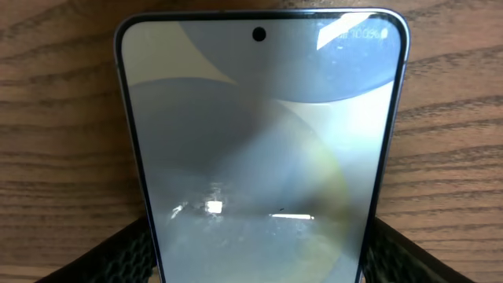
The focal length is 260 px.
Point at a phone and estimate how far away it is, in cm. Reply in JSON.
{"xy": [261, 90], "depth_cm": 6.2}
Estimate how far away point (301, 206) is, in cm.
7.7
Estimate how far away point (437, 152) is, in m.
0.083
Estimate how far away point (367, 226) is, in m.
0.080
